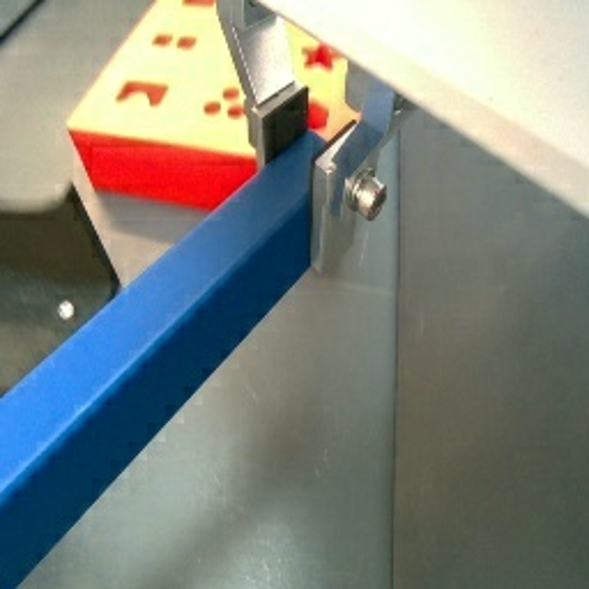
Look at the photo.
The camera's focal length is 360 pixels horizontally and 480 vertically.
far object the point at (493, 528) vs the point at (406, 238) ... point at (406, 238)
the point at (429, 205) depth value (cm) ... 27
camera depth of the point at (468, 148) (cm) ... 26
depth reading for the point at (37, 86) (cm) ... 40
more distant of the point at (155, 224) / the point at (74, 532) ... point at (155, 224)
